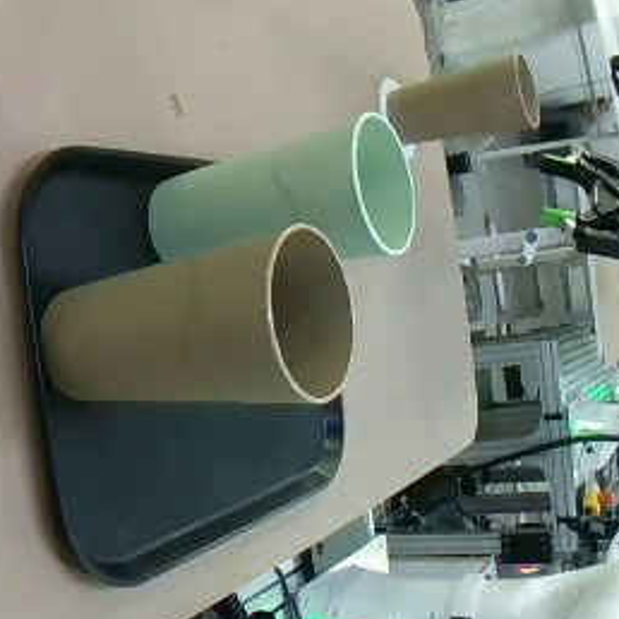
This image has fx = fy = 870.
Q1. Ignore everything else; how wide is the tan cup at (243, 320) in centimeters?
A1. about 6.9 centimeters

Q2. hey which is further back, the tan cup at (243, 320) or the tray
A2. the tray

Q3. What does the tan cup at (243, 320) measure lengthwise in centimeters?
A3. about 16.7 centimeters

